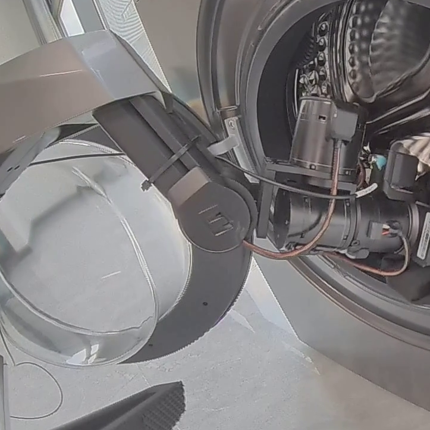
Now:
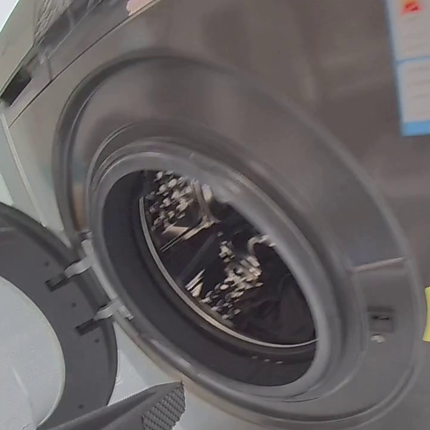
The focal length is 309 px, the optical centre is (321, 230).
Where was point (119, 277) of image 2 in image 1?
[267, 160]
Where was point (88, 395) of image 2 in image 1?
[216, 293]
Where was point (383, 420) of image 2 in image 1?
out of view
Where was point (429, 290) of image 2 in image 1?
out of view
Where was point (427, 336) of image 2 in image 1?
out of view
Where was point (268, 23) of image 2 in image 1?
out of view
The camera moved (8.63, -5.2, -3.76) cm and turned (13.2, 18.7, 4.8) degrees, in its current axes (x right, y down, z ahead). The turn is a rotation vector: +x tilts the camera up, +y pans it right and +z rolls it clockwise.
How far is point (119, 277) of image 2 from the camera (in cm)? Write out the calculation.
In image 1: (267, 160)
Lens distortion: too large to triangulate
Estimated depth ≈ 34.8 cm
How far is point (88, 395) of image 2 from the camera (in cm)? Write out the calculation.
In image 1: (216, 293)
Lens distortion: too large to triangulate
Estimated depth ≈ 36.4 cm
